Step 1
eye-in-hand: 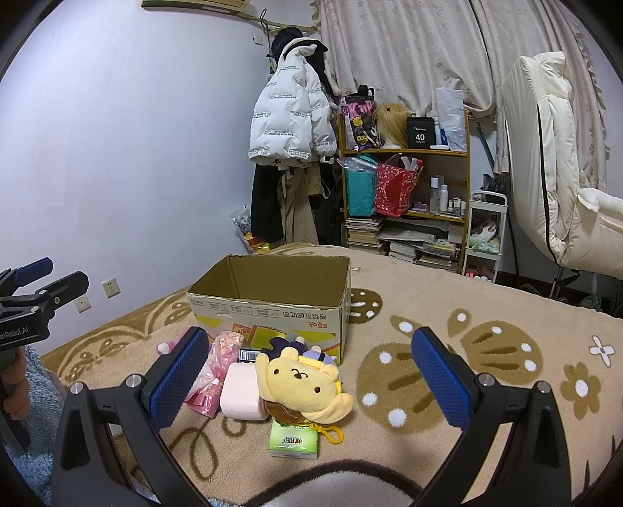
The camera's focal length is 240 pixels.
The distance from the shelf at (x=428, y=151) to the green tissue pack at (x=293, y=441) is 119.4 centimeters.
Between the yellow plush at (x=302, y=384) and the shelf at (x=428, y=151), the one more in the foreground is the yellow plush.
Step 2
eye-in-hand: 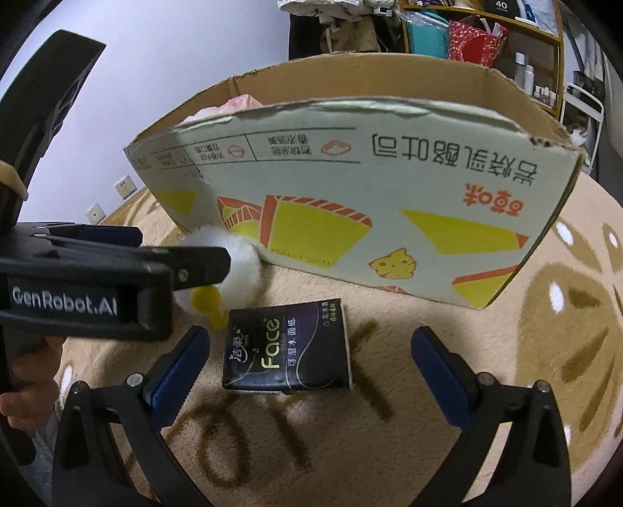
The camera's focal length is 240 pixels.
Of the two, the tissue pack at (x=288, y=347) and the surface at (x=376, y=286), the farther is the surface at (x=376, y=286).
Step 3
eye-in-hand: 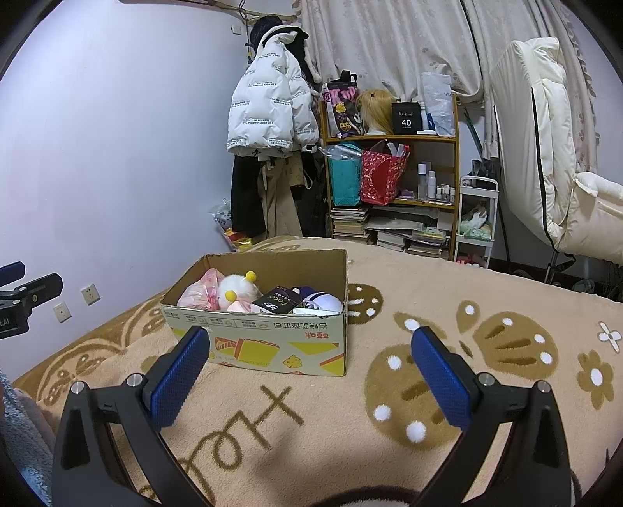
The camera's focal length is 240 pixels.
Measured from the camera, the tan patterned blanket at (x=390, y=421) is 21.4 centimeters away.
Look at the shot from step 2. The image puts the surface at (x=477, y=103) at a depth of 12.8 centimeters.
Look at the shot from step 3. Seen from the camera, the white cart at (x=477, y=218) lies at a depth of 94.9 centimeters.
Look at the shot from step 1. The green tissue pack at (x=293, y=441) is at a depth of 20.3 centimeters.
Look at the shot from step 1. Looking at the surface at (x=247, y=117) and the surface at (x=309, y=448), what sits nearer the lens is the surface at (x=309, y=448).
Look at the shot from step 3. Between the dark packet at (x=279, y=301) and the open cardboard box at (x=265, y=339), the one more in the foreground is the open cardboard box.
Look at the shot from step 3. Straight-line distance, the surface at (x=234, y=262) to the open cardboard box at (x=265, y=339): 17.1 centimeters.
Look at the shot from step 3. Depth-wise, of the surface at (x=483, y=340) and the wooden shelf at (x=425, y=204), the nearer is the surface at (x=483, y=340).
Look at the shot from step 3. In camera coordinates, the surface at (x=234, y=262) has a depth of 39.1 centimeters.
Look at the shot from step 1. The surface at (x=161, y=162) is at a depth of 104.0 centimeters.
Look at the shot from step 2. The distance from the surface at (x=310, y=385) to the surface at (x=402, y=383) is 5.0 centimeters.
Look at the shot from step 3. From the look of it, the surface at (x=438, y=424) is 19.4 centimeters from the camera.
